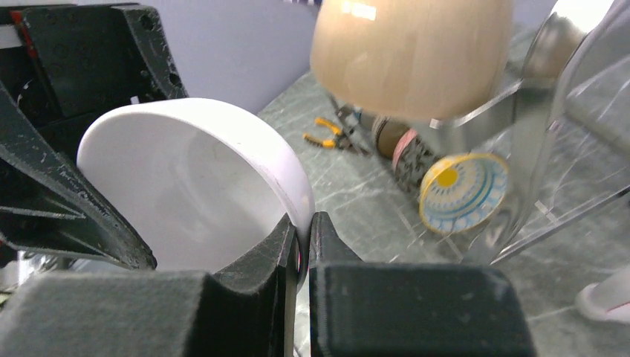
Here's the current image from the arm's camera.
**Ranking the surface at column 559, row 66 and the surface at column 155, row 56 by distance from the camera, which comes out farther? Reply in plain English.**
The surface at column 155, row 56 is the farther one.

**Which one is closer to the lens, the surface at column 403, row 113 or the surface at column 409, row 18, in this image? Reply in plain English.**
Pretty sure it's the surface at column 409, row 18.

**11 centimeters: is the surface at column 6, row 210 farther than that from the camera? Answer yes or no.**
yes

